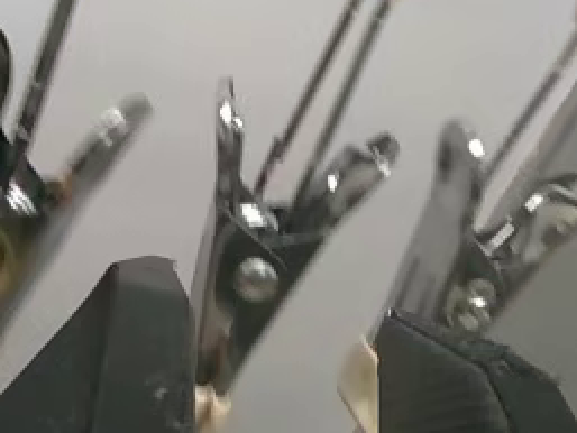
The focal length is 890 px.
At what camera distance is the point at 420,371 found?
0.091 meters

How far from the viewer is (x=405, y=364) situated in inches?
3.73

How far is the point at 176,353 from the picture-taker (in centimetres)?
7.8

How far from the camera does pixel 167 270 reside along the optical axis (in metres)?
0.095
